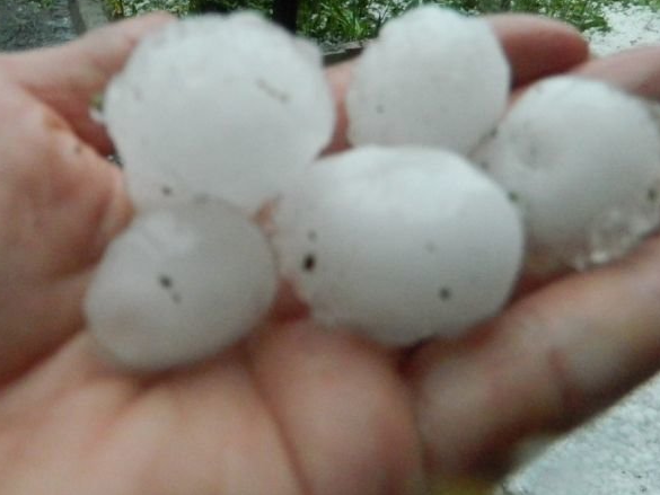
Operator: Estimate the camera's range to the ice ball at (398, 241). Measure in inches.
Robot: 9.0 inches.
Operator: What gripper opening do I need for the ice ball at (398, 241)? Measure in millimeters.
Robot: Close to 41 millimeters.
